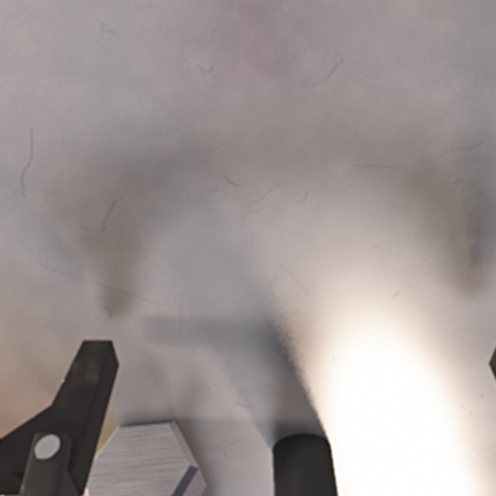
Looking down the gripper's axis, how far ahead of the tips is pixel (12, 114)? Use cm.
0.9
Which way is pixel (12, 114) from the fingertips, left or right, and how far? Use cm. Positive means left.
+5.7
